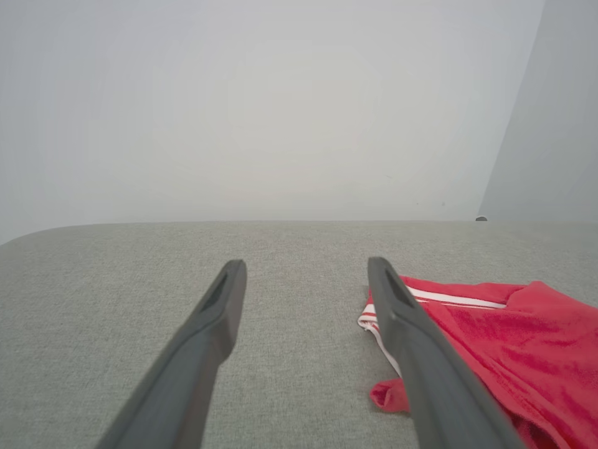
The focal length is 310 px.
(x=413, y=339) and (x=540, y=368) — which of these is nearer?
(x=413, y=339)

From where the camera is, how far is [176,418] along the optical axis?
0.190 ft

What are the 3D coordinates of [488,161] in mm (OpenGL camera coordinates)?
(432, 142, -667)

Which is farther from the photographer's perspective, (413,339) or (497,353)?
(497,353)

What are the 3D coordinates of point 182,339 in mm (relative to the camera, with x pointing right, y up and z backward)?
(-27, -27, -73)

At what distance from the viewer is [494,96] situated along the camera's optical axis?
1.948ft

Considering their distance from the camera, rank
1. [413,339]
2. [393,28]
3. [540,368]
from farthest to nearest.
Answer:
1. [393,28]
2. [540,368]
3. [413,339]

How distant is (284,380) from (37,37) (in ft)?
2.011

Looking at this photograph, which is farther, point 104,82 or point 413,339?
point 104,82

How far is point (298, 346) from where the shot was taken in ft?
0.796

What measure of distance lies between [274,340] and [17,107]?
2.004 ft

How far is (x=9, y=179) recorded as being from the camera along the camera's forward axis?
0.571m

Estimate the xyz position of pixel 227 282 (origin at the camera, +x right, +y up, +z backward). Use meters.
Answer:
(-0.021, -0.017, -0.090)

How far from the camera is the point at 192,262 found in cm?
34.6

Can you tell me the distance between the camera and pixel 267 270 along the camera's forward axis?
1.062ft

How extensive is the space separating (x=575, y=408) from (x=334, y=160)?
20.56 inches

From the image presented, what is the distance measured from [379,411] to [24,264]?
0.426 metres

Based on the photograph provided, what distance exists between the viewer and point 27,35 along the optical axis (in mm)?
453

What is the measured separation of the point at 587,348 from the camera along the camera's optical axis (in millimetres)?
218

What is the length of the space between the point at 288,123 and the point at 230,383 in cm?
47.7

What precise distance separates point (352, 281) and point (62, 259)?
1.141 feet

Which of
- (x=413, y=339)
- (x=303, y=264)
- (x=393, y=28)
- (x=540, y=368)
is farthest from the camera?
(x=393, y=28)

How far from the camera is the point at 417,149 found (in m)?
0.637
